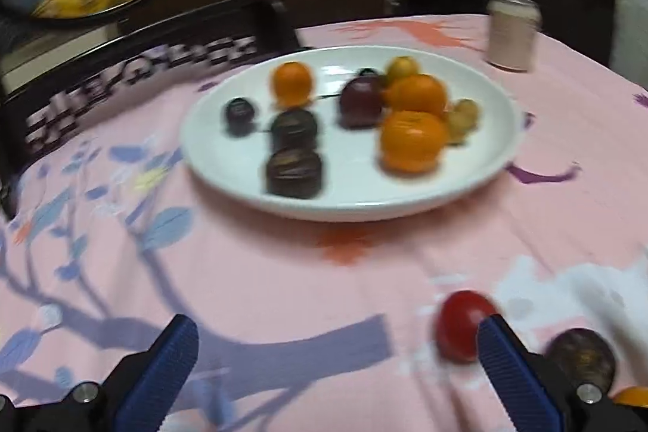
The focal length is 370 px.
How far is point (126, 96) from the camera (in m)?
0.363
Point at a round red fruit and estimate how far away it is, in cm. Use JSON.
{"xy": [460, 316], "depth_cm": 14.2}
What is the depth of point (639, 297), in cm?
15.8
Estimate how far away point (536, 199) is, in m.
0.223
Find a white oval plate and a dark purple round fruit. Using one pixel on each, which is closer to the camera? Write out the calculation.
White oval plate: pixel (357, 190), depth ≈ 23.2 cm
Dark purple round fruit: pixel (360, 99), depth ≈ 26.9 cm
Compare the depths: 23.2 < 26.9
Closer: white oval plate
